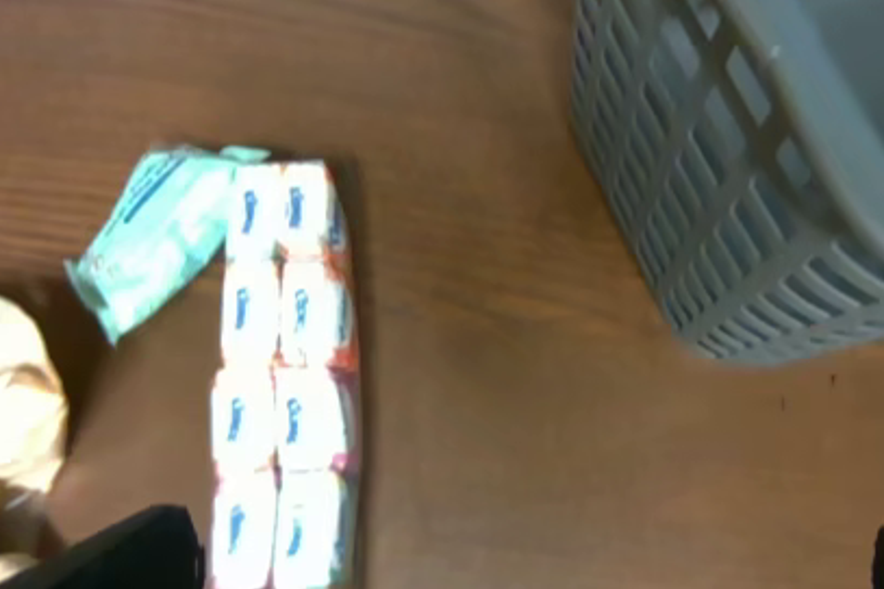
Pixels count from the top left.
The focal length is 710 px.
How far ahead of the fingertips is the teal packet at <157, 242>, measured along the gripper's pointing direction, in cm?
28.7 cm
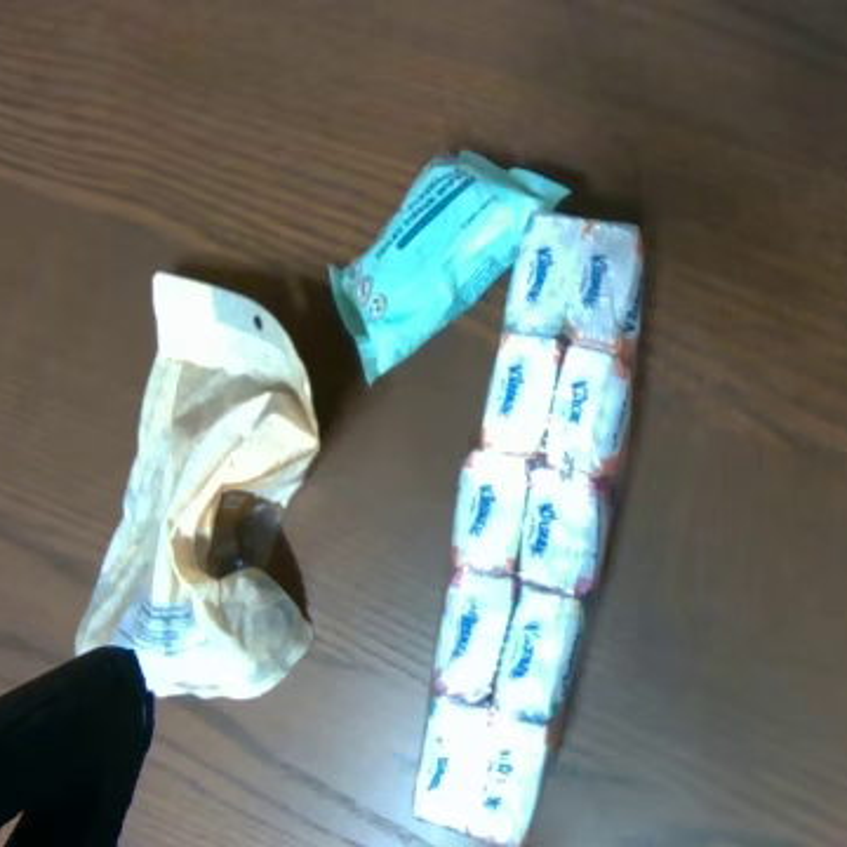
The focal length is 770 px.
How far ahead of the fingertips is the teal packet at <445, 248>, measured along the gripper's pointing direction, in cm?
29.7 cm
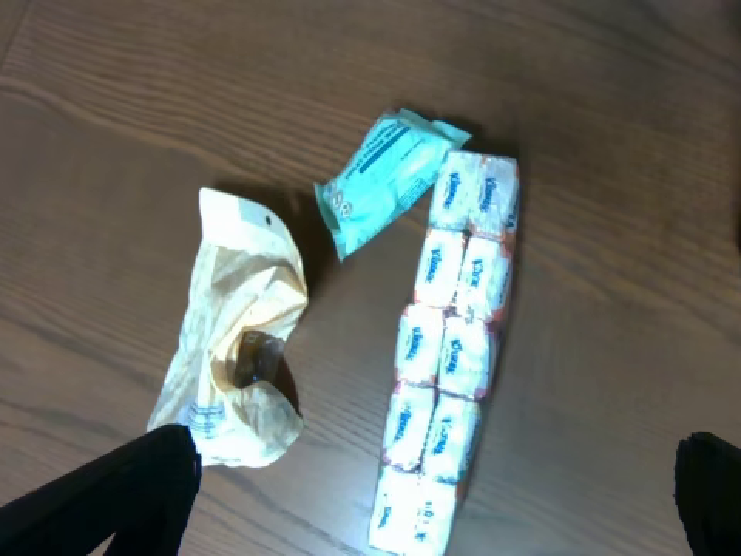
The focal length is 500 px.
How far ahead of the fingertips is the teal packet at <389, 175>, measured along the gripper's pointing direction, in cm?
29.6 cm
